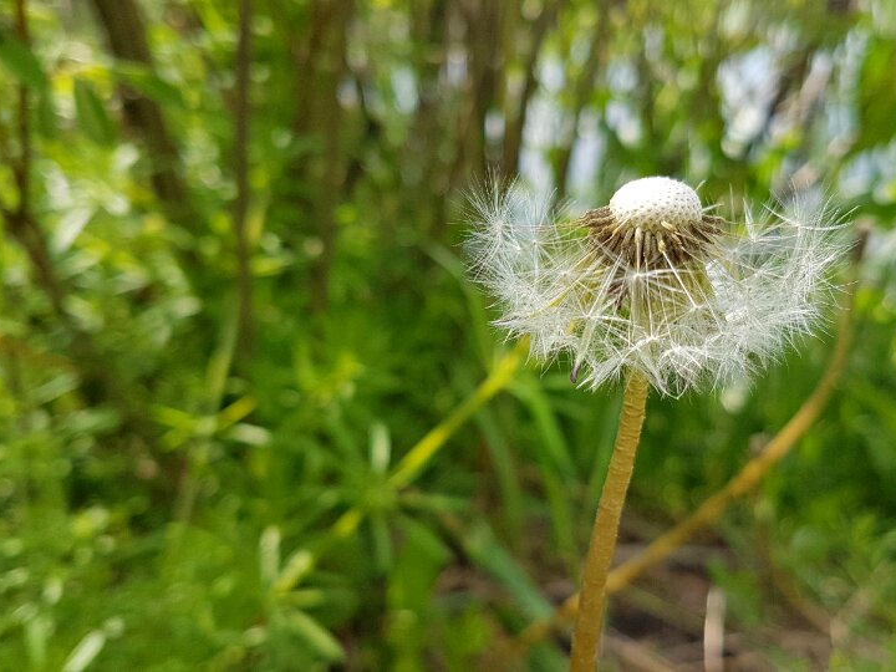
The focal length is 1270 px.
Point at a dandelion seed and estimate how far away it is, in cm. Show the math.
Location: (655, 281)
Opposite edges: (472, 266), (830, 289)
Span in the image = sqrt((830 - 472)**2 + (289 - 266)**2) = 359 px
True span ~ 4.1 cm
Distance from the camera = focal length * true span / span in the image = 1270 * 4.1 / 359 = 14.5 cm
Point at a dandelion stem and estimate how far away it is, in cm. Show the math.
Location: (728, 492)
Opposite edges: (514, 656), (863, 248)
Span in the image = sqrt((863 - 514)**2 + (656 - 248)**2) = 537 px
True span ~ 8.5 cm
Distance from the camera = focal length * true span / span in the image = 1270 * 8.5 / 537 = 20.1 cm
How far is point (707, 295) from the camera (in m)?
0.143
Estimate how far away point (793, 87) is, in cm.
28.8
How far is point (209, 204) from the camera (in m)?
0.238
